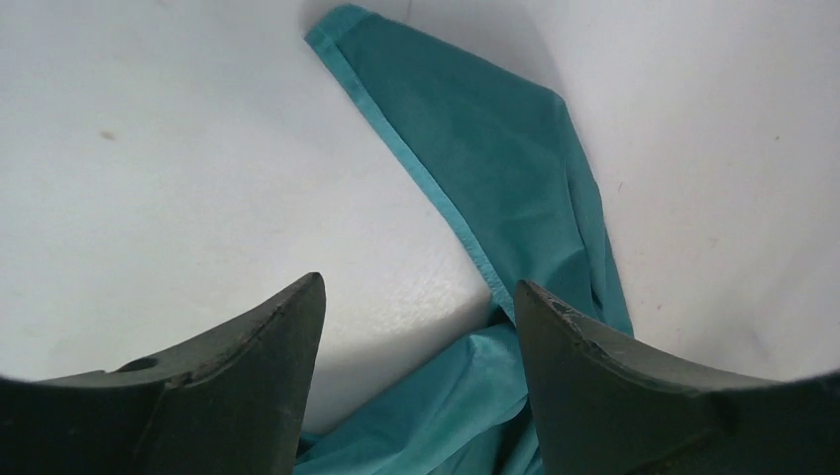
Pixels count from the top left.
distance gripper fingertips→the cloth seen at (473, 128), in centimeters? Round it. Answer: 8 centimetres
